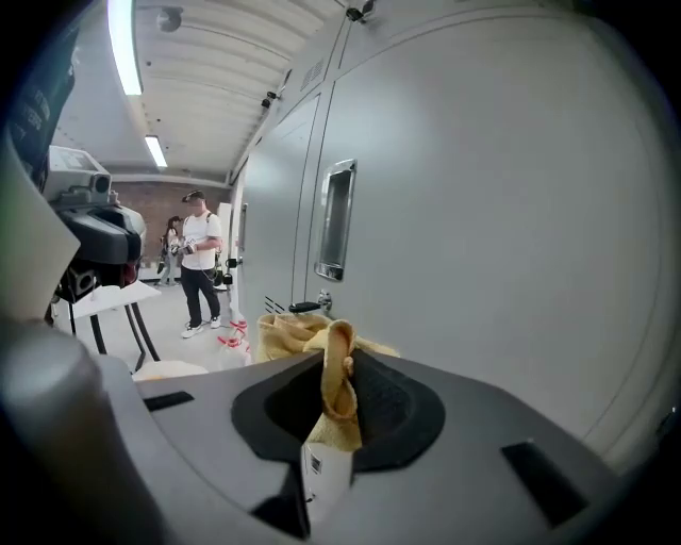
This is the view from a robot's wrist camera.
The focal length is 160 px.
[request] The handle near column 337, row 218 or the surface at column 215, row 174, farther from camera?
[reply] surface at column 215, row 174
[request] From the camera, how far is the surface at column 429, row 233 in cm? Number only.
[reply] 8.4
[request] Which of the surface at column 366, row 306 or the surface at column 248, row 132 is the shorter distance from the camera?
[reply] surface at column 366, row 306
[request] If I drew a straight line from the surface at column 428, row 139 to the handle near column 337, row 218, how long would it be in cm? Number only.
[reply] 9.2
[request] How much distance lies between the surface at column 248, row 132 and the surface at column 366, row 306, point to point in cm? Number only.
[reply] 343.7
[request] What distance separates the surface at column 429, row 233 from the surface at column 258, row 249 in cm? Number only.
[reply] 27.7
